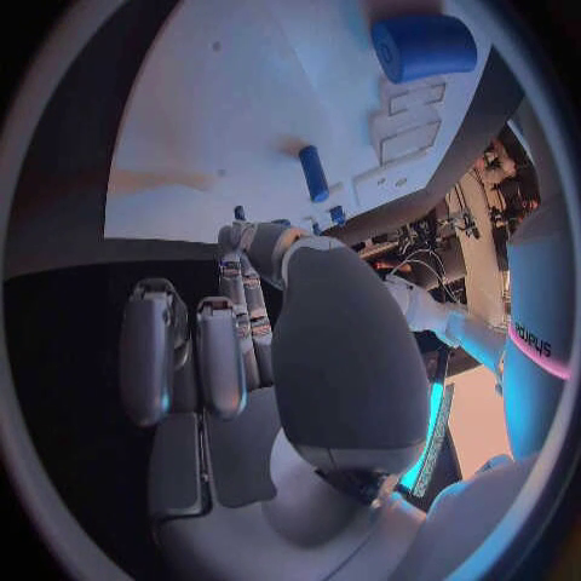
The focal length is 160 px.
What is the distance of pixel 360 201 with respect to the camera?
25.9 centimetres

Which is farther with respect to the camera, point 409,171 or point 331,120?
point 409,171

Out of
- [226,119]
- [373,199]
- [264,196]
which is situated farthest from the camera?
[373,199]

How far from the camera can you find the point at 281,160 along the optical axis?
0.416ft

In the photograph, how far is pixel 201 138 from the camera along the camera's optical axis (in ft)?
0.267

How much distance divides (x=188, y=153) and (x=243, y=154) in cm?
4.3

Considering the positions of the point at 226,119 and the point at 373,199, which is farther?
the point at 373,199

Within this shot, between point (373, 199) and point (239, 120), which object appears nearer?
point (239, 120)

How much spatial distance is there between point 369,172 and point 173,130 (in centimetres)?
21.9

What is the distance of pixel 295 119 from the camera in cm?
9.2

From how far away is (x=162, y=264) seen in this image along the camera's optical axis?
25.6cm

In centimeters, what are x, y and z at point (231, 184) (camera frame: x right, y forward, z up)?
(-5.2, 13.8, 8.1)

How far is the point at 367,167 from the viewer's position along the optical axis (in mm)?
171

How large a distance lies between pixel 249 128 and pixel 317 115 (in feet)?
0.168

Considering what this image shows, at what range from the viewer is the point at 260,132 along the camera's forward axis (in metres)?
0.095

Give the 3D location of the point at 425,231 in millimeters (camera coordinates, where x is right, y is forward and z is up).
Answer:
(642, 567, 218)

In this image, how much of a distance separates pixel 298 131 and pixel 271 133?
0.022m

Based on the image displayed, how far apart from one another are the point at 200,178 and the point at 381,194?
28.4cm

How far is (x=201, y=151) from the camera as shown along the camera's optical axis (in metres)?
0.091

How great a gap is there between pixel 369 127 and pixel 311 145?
6.1 centimetres

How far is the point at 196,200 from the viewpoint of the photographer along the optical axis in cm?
14.0

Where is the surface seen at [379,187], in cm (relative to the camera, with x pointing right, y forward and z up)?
(14.9, 21.5, 13.3)

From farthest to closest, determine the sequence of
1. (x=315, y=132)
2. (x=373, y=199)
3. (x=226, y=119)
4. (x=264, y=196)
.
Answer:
1. (x=373, y=199)
2. (x=264, y=196)
3. (x=315, y=132)
4. (x=226, y=119)
